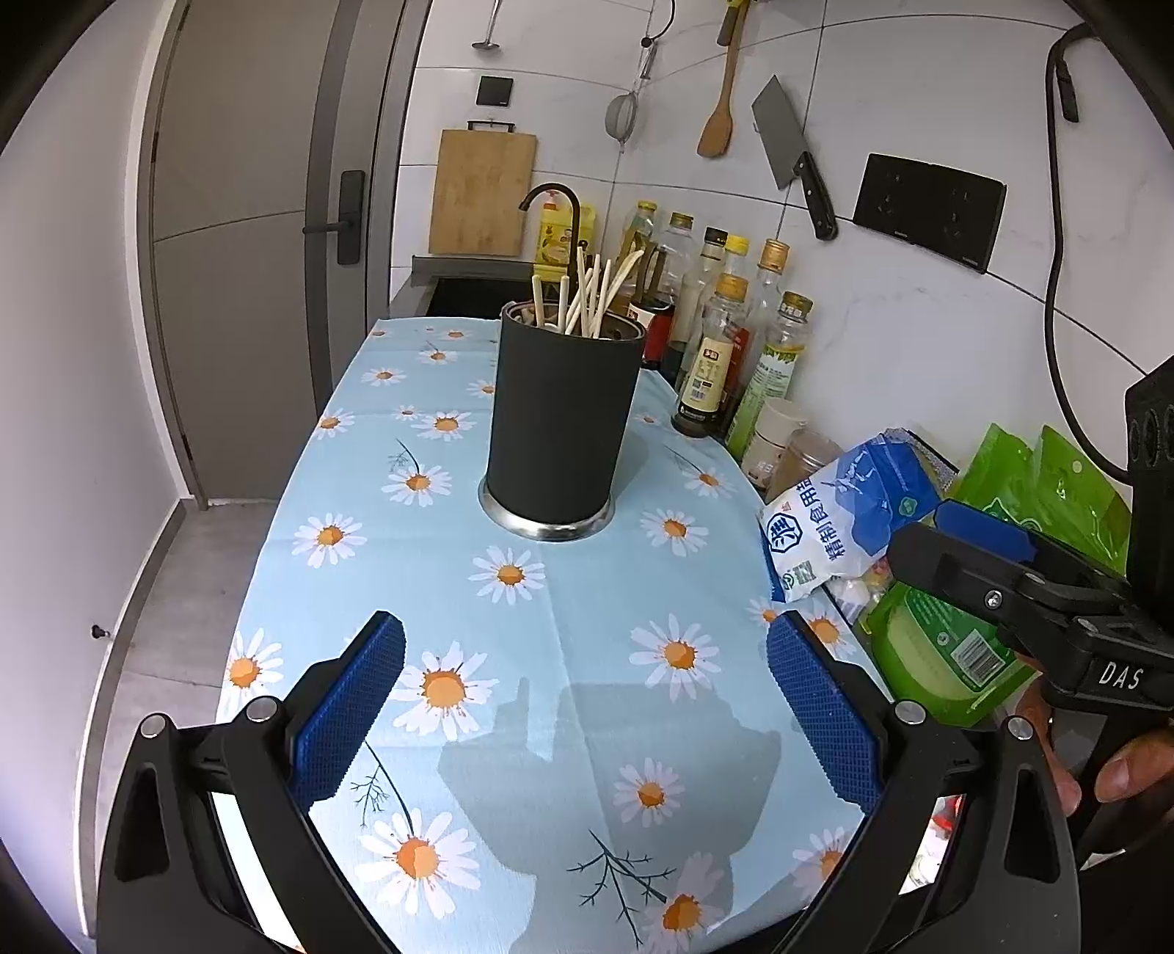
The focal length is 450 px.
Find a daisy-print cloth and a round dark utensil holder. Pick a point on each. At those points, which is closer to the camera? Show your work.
Daisy-print cloth: at (585, 766), depth ≈ 22.0 cm
Round dark utensil holder: at (564, 392), depth ≈ 29.5 cm
Comparison: 22.0 < 29.5
Answer: daisy-print cloth
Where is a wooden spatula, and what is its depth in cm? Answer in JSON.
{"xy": [719, 130], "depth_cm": 55.3}
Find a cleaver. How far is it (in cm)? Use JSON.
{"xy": [789, 153], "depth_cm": 41.7}
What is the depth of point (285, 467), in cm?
139.4
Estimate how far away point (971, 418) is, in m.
0.272
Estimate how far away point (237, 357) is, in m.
1.093
